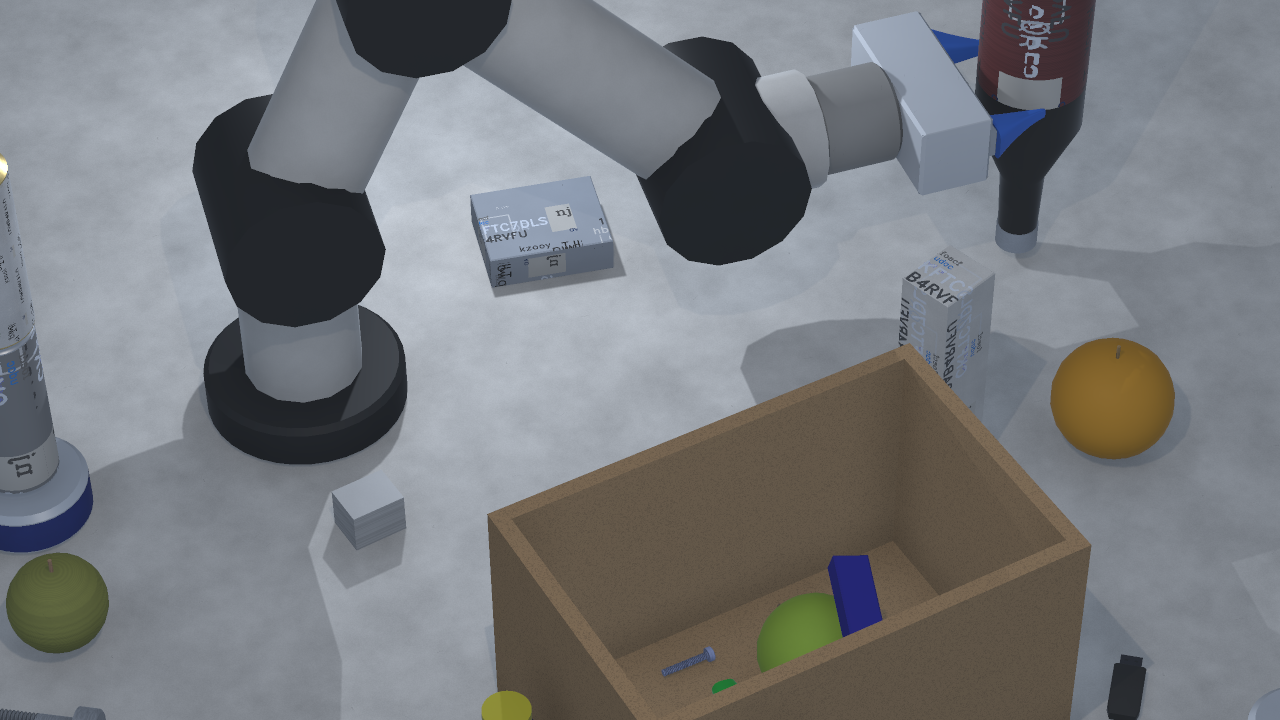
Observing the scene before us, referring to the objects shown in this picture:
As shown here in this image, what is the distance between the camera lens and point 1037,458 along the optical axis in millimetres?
2281

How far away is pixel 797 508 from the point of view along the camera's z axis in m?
2.148

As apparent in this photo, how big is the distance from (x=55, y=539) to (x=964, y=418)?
611 millimetres

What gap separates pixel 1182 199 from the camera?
2.471m

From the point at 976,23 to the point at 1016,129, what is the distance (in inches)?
14.49

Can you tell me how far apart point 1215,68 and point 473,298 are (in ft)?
2.023

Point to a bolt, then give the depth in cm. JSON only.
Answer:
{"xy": [690, 661], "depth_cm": 214.0}

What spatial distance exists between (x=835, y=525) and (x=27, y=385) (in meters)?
0.528

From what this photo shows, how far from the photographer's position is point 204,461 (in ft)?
7.497

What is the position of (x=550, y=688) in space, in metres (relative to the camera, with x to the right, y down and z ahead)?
(-0.054, 0.198, 2.023)

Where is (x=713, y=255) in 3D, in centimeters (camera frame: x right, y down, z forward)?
(4.9, -7.0, 224.7)

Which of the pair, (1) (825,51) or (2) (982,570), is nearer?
(2) (982,570)

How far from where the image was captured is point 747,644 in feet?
7.081

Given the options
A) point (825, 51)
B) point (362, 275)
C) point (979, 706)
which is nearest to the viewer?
point (979, 706)

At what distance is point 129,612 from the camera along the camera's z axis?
2.186 metres

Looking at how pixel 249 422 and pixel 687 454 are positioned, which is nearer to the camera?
pixel 687 454

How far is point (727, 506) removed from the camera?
2109 millimetres

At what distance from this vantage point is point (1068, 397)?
224.2cm
